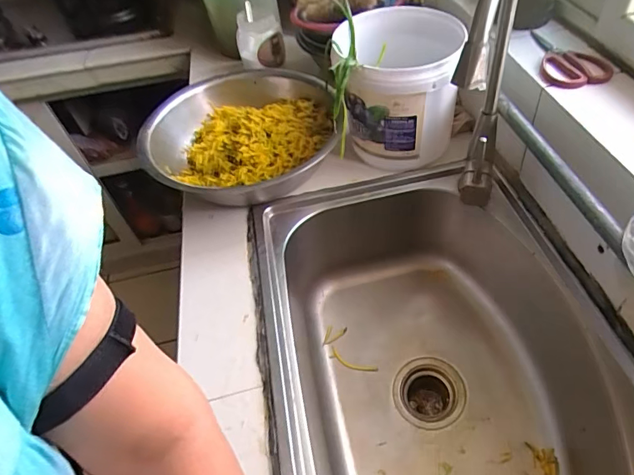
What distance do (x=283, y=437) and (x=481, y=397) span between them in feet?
1.09

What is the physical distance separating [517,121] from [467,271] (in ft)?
1.01

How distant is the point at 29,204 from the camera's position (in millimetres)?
209

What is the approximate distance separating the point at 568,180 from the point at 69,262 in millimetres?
464

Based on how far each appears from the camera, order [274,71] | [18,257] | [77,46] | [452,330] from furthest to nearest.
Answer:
[77,46]
[274,71]
[452,330]
[18,257]

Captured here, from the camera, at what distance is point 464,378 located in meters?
0.67

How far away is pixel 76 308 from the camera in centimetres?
23.2

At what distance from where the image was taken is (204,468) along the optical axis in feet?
0.99

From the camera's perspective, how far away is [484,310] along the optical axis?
0.73 m

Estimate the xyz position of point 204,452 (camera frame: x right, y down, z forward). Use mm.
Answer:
(-70, 139, 303)

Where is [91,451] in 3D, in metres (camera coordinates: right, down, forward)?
(-0.130, 0.127, 0.287)

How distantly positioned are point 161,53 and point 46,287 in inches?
41.23

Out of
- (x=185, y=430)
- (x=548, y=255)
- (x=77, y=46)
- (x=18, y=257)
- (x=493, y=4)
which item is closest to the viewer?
(x=18, y=257)

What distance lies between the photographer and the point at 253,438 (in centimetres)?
48.6

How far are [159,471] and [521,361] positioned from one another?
0.57m

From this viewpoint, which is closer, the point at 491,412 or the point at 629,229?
the point at 629,229

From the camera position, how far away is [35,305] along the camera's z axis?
219 mm

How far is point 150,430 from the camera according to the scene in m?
0.29

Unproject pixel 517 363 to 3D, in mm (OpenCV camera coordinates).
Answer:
(320, 201, 666)

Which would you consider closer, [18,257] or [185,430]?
[18,257]

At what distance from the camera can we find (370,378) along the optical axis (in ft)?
2.28

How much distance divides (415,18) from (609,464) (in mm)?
693

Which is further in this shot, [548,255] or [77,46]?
[77,46]
